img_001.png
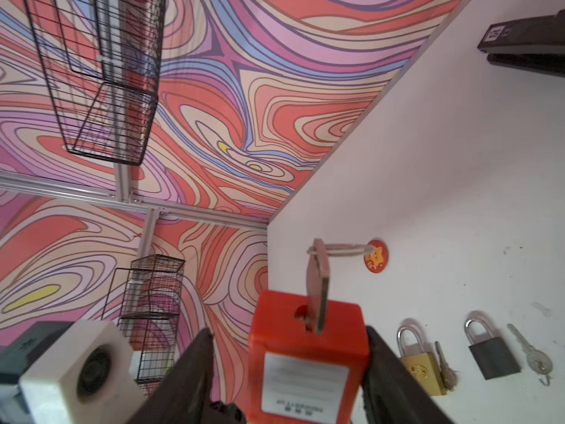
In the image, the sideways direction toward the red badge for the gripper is right.
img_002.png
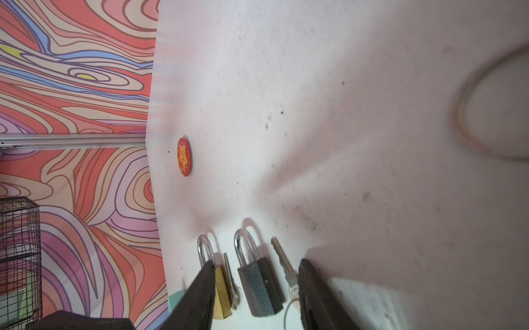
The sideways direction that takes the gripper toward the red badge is left.
